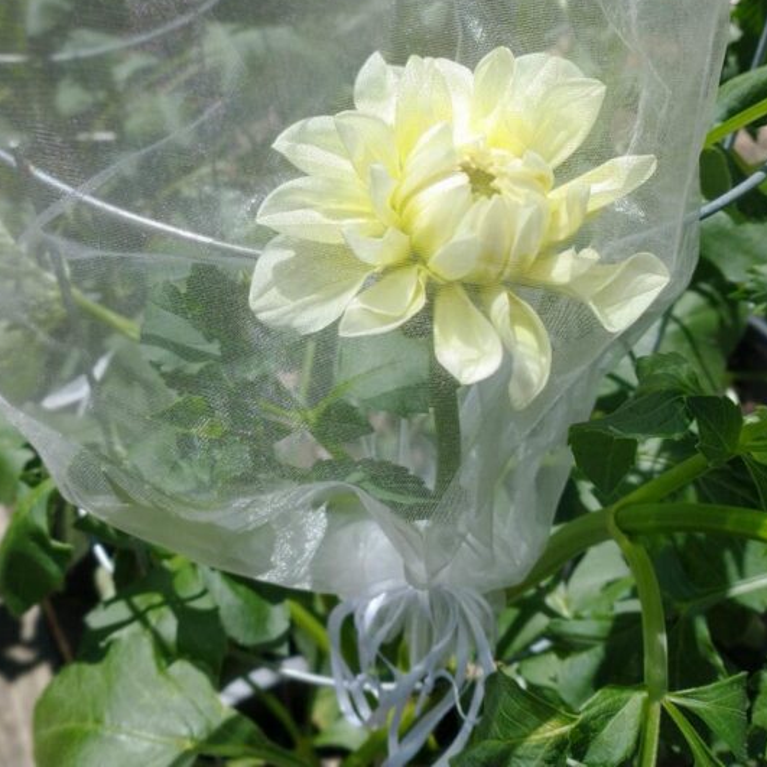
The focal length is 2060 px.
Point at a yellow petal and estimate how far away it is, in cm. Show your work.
Position in the image: (607, 283)
Edge pixels: (533, 272), (659, 292)
Size in the image = √((659 − 533)² + (292 − 272)²) = 128 px
Actual size ≈ 3.2 cm
Depth = focal length × actual size ÷ size in the image = 2060 × 3.2 ÷ 128 = 51.5 cm
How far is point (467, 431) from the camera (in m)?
0.581
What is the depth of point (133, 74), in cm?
61.9
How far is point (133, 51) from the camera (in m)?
0.619
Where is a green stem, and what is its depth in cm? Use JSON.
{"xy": [750, 436], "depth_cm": 55.5}
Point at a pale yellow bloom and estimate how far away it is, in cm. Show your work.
Position in the image: (449, 213)
Edge pixels: (257, 221), (650, 174)
Size in the image = √((650 − 257)² + (221 − 174)²) = 396 px
Actual size ≈ 10.0 cm
Depth = focal length × actual size ÷ size in the image = 2060 × 10.0 ÷ 396 = 52.0 cm
